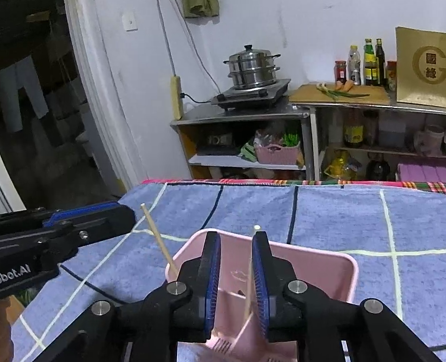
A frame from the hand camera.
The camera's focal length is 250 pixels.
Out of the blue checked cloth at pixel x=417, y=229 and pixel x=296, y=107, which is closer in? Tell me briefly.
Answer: It looks like the blue checked cloth at pixel x=417, y=229 is nearer.
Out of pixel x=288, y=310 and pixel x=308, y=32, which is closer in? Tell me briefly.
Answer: It looks like pixel x=288, y=310 is nearer.
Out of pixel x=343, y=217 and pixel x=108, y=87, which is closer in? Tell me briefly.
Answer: It looks like pixel x=343, y=217 is nearer.
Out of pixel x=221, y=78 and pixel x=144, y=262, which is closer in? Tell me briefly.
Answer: It looks like pixel x=144, y=262 is nearer.
